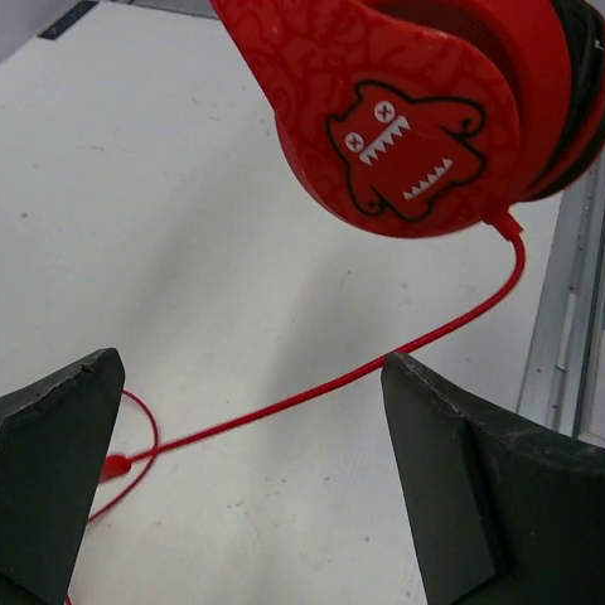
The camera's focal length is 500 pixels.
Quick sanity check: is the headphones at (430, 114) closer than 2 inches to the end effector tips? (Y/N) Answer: N
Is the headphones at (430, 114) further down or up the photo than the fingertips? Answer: up
